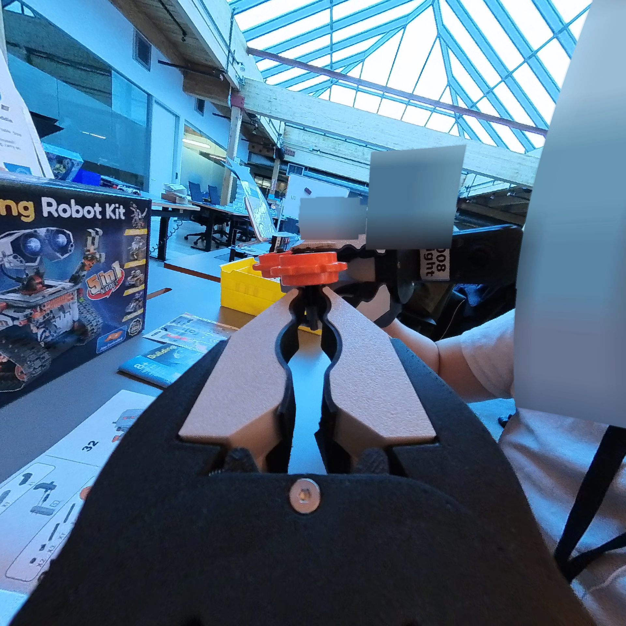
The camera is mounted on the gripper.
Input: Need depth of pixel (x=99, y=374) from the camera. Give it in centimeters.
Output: 34.5 cm
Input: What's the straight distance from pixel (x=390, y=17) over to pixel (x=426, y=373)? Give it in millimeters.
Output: 7538 mm
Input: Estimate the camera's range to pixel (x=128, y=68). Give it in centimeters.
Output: 441.3 cm
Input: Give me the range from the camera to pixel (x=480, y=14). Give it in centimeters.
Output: 446.9 cm
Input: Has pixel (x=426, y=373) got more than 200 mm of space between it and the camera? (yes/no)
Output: no
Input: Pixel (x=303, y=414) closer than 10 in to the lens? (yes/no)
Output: no
